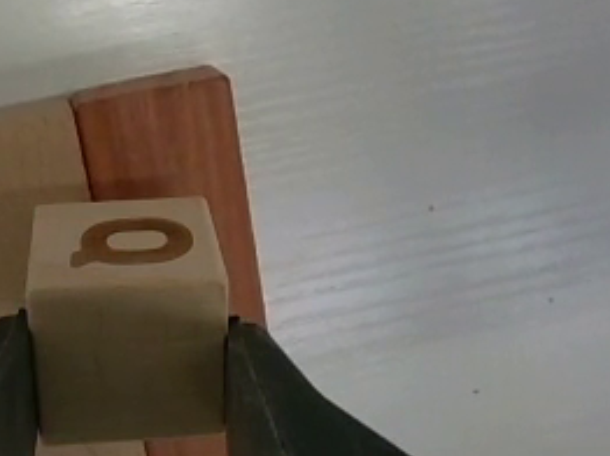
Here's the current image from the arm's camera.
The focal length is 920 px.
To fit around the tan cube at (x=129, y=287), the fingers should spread 2.9 cm.
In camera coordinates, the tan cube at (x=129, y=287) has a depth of 13.4 cm.
